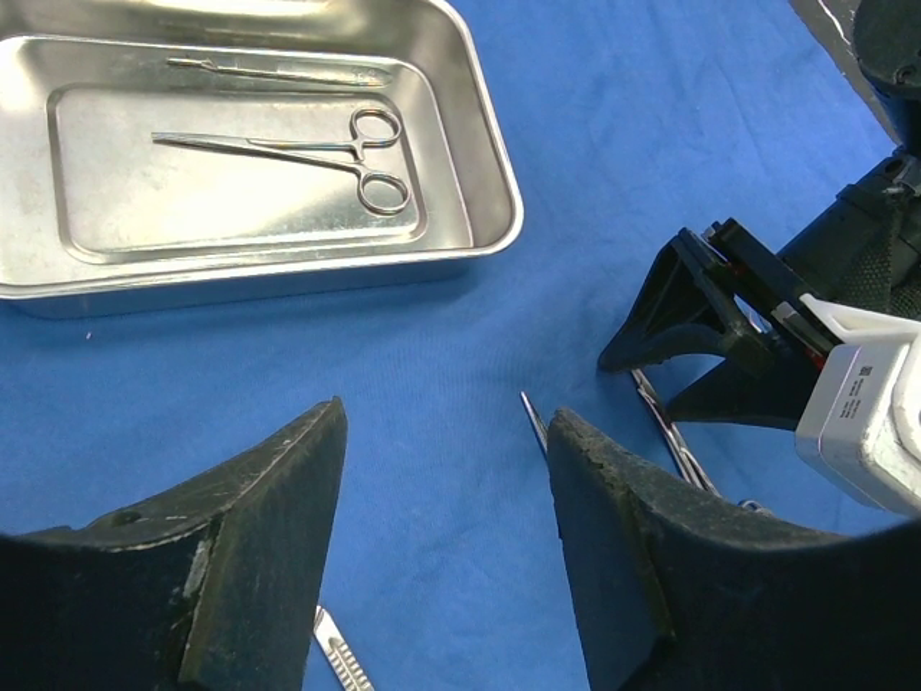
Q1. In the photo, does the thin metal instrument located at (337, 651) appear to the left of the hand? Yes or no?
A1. Yes

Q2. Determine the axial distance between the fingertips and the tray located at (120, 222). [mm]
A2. 127 millimetres

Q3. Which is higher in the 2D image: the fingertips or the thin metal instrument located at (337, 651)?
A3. The fingertips

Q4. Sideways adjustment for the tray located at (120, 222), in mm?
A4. Left 151 millimetres

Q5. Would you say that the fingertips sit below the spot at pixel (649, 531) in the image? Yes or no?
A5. No

